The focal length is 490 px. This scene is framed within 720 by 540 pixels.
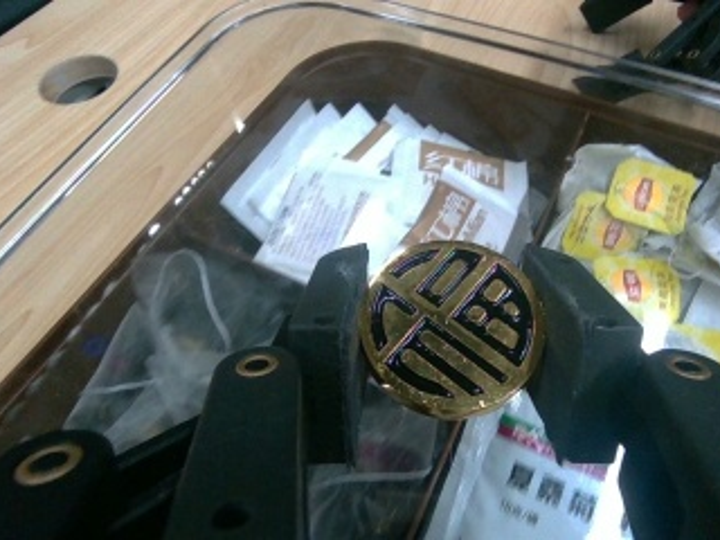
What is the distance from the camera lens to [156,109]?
308 mm

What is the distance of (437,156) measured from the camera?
22.6 cm

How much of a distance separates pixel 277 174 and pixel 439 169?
7.3cm

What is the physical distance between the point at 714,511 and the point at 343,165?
0.198 metres

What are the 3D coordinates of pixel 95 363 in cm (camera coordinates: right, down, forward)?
(-8.7, 3.1, 16.7)

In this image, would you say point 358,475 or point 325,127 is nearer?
point 358,475

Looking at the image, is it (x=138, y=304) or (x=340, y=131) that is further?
(x=340, y=131)

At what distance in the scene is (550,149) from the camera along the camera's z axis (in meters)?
0.224

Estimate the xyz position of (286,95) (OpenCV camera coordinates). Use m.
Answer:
(-0.032, -0.077, 0.218)

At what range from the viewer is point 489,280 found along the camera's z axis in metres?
0.092

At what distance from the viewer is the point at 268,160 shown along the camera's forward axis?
0.719ft

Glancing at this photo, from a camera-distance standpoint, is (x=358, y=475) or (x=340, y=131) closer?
(x=358, y=475)

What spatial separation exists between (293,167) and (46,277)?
0.445ft

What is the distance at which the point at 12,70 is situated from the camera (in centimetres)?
33.8

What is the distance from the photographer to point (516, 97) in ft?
0.705

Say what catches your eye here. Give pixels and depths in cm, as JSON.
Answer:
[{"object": "round gold-and-black disc", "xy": [451, 329], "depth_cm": 9.0}]

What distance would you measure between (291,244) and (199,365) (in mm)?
62

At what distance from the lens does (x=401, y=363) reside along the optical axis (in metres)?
0.089
